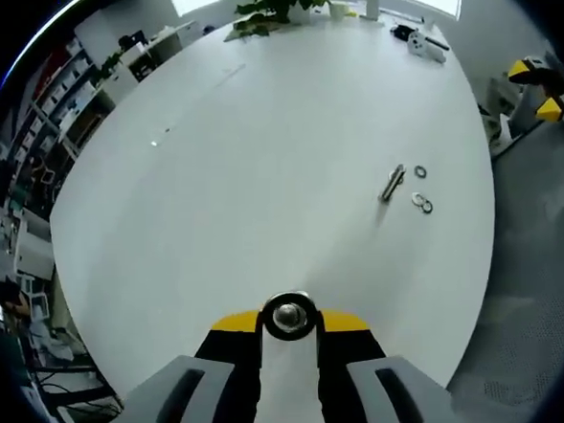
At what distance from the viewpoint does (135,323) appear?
0.655ft

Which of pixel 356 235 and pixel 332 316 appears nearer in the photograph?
pixel 332 316

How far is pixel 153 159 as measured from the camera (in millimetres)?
318

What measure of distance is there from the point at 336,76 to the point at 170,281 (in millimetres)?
451

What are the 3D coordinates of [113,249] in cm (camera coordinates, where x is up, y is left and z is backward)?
(-6.0, 29.3, -25.6)

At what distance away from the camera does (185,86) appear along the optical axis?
42.9 centimetres

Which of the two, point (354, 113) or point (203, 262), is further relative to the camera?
point (354, 113)

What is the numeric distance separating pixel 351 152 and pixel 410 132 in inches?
4.47

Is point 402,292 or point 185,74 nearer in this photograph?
point 402,292

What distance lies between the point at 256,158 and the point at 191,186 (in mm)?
102

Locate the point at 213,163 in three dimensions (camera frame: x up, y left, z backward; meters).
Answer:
(0.071, 0.101, -0.279)

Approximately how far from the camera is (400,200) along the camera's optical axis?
0.210m

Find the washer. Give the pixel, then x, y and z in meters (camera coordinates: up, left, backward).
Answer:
(288,316), at (-0.066, -0.004, -0.116)

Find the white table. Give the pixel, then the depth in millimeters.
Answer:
[255,151], 273 millimeters

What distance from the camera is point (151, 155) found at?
1.066ft

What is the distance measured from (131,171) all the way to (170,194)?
6.22 inches

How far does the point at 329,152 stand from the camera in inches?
9.91

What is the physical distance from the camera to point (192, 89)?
1.333ft

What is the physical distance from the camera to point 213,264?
8.57 inches
